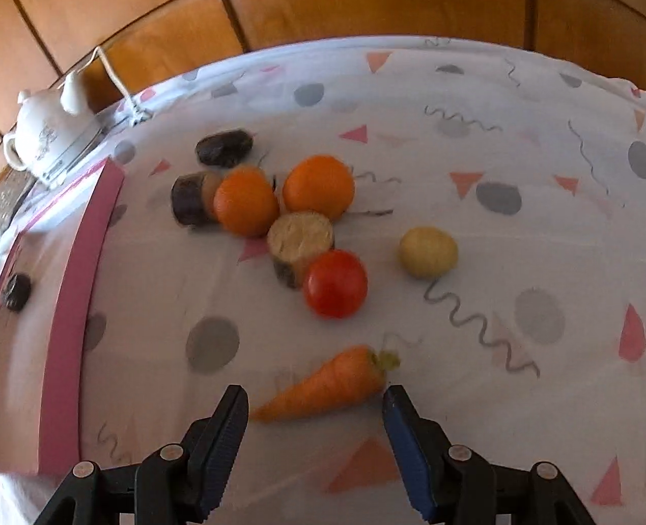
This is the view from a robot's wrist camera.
Figure out whether the spot at (337,466) or the spot at (198,177) is nearer the camera. Answer in a sentence.

That's the spot at (337,466).

Give an estimate of the distance between the spot at (189,249) and the spot at (391,210). Tell me briefly.

~13.0 centimeters

Is the camera closer to the spot at (189,249) than to the spot at (501,450)? Yes or no?

no

Could you figure out which of the spot at (391,210) and the spot at (296,439) is farther away? Answer in a sentence.

I think the spot at (391,210).

Quick one: depth of the spot at (107,321)? Tell me briefly.

Roughly 17.2 centimeters.

What is the distance between the spot at (296,439) and the spot at (337,466), measured point to point? Answer in a sentence.

The distance is about 2.1 centimeters.

Judging from the image, how far is the spot at (198,177) from the spot at (501,450)? Answer in a sentence.

It's about 21.7 centimeters.

